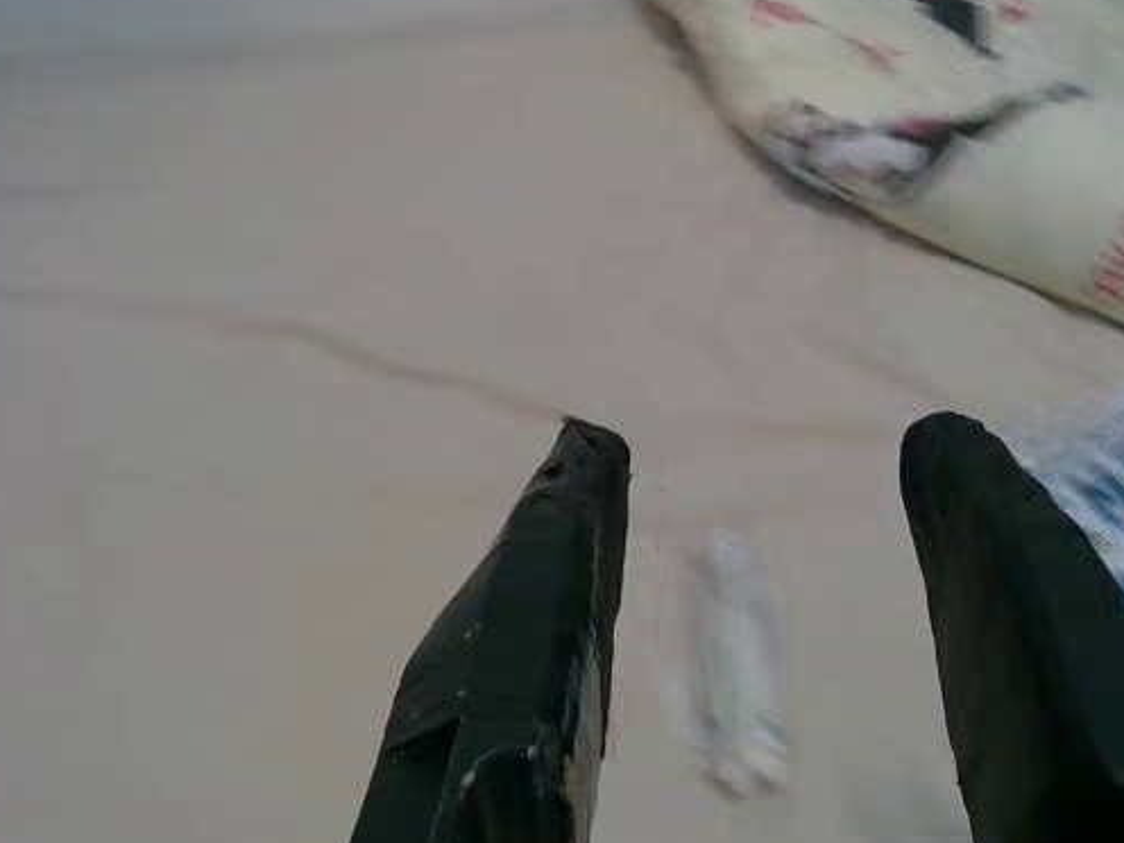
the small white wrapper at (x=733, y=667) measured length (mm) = 142
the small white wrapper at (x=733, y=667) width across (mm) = 46
